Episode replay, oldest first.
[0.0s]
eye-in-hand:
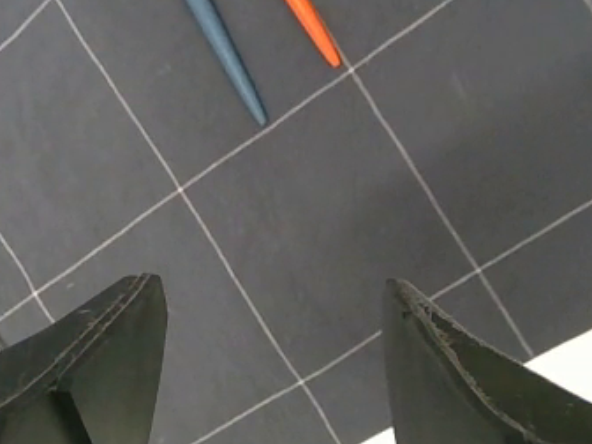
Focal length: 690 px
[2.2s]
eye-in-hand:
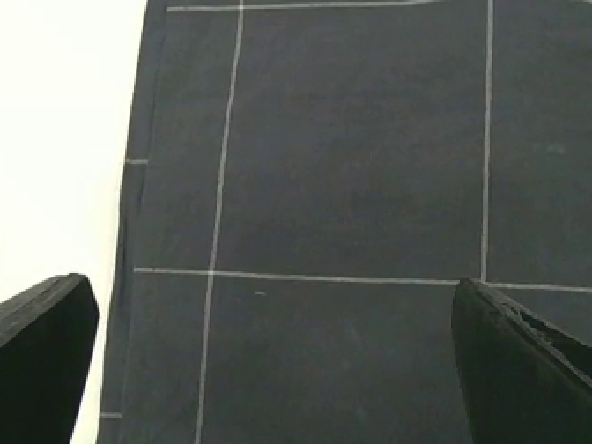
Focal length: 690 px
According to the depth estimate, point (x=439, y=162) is 226 mm from the camera.
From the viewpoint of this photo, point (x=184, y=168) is 242 mm away.
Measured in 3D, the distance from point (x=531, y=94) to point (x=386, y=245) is 69 mm.
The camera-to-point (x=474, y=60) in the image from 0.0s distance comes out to 263 mm.
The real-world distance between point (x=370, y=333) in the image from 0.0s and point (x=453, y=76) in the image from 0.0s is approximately 108 mm.
